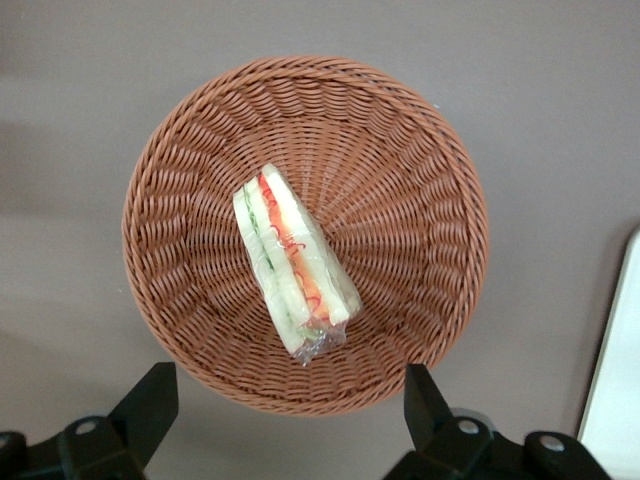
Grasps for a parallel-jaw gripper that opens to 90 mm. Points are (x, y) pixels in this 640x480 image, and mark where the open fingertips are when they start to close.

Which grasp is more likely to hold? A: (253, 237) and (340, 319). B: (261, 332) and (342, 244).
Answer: B

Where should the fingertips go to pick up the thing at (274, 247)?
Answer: [[251, 312], [346, 244]]

